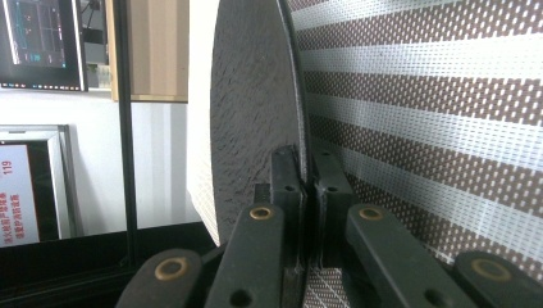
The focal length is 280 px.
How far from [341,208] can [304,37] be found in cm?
11.2

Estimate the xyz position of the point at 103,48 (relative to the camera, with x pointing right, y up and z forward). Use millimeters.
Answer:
(-943, 592, 1540)

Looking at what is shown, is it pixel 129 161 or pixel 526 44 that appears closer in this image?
pixel 526 44

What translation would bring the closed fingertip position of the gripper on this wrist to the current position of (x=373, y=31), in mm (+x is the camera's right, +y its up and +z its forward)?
(32, 58, 0)

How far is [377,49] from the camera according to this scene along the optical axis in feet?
0.370

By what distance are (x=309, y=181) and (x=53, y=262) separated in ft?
4.678

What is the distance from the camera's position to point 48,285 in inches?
41.89

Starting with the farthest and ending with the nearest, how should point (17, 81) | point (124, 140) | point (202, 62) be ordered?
point (17, 81)
point (124, 140)
point (202, 62)

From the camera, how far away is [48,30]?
1.369 metres

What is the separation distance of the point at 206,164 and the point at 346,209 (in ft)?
0.929

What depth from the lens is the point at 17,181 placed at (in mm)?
1081

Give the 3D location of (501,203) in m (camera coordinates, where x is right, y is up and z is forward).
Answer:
(0.065, -0.014, 0.078)

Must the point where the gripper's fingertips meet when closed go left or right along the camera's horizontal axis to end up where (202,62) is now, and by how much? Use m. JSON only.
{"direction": "left", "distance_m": 0.092}

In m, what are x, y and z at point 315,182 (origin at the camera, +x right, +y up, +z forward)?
(0.013, -0.009, 0.086)

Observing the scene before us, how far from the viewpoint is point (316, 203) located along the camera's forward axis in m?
0.081

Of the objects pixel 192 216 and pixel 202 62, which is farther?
pixel 192 216

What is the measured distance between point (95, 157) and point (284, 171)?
1.351 meters

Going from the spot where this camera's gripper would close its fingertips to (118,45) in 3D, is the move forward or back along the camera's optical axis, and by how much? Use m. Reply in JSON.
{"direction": "forward", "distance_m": 0.870}

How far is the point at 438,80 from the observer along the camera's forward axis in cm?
9.2

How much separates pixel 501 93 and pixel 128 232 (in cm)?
126.7

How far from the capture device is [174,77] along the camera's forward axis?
1.338 metres

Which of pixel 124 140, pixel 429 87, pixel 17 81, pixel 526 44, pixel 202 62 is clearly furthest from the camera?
pixel 17 81

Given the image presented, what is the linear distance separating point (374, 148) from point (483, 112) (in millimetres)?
42

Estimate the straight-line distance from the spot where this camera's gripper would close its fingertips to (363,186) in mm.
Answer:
33

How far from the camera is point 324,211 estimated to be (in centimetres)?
7.7

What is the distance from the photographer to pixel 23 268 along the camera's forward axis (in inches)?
42.51
